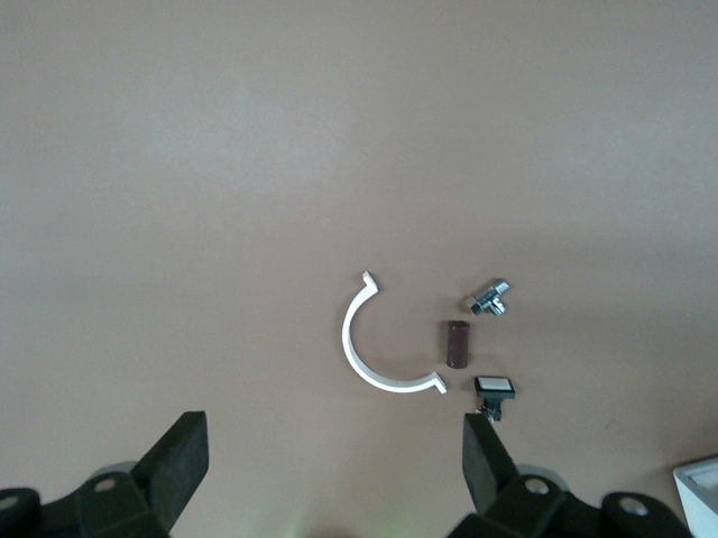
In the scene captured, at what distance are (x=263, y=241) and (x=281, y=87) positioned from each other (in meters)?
0.205

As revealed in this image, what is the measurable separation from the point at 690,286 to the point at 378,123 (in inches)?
18.31

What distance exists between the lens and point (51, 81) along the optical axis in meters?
0.587

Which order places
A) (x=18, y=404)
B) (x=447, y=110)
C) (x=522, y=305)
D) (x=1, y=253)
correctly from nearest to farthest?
1. (x=447, y=110)
2. (x=522, y=305)
3. (x=1, y=253)
4. (x=18, y=404)

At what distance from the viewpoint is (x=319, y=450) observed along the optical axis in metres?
0.664

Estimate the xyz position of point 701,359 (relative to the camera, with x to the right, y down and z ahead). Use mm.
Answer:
(464, 117, 589)

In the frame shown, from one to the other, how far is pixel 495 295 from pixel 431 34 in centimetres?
34.3

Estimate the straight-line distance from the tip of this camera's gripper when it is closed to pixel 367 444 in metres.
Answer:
0.530

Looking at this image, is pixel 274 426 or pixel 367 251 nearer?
pixel 367 251

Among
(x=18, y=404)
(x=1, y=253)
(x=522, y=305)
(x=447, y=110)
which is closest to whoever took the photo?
(x=447, y=110)

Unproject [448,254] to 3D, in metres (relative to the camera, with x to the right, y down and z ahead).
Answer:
(0.116, -0.025, 0.590)

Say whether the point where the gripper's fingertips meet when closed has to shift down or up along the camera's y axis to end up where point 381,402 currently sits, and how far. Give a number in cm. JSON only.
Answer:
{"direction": "down", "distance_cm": 12.8}

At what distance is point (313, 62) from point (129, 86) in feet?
0.830

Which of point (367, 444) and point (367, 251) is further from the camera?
point (367, 444)

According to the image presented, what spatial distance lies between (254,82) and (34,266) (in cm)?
42.9

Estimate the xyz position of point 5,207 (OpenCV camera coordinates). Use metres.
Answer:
(-0.521, -0.096, 0.628)

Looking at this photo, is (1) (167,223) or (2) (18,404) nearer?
(1) (167,223)

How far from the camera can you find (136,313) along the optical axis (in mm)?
644

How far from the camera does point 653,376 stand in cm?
59.9

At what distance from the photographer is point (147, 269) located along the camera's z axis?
62.9 centimetres

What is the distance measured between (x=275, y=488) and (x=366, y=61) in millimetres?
641

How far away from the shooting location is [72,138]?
23.63 inches

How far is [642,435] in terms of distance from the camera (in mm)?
618

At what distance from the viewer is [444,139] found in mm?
561

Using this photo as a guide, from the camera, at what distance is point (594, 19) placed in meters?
0.520

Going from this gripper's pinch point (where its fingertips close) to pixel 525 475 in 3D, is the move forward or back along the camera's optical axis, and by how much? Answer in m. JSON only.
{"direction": "back", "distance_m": 0.051}

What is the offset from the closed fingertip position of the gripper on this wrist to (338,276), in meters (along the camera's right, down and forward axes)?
(-0.024, -0.059, 0.444)
